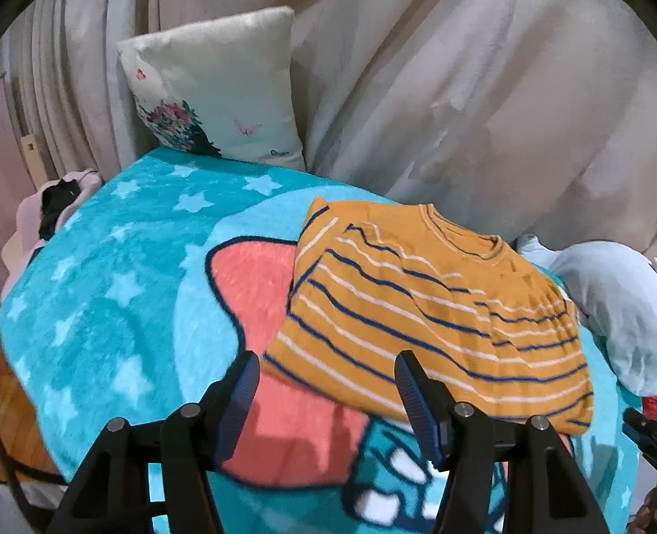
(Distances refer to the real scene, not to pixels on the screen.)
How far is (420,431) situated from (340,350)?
159mm

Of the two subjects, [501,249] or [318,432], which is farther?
[501,249]

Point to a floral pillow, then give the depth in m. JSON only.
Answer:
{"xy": [213, 87], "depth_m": 0.289}

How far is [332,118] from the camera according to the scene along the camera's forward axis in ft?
1.28

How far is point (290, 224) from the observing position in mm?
355

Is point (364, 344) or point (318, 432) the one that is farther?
point (364, 344)

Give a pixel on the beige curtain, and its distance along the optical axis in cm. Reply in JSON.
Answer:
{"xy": [483, 95], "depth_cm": 27.5}

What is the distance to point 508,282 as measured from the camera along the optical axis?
1.029 ft

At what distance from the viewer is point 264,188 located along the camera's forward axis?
39.8 centimetres

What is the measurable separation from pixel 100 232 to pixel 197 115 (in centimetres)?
22.7

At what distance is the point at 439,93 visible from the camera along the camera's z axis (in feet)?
1.00

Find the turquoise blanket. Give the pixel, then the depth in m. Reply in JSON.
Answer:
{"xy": [120, 295], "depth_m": 0.250}

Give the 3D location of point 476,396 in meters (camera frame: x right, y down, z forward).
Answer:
(0.136, 0.117, 0.203)

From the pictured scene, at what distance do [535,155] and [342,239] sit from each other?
325 mm

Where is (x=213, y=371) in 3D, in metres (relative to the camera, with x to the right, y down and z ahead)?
(-0.107, 0.094, 0.222)

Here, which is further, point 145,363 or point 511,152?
point 511,152

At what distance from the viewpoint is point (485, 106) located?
28.6 cm

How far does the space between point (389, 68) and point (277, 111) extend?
171 millimetres

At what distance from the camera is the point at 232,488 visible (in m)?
0.16

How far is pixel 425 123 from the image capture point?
0.35 metres

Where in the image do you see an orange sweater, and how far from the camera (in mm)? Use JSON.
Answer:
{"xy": [431, 313], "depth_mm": 257}
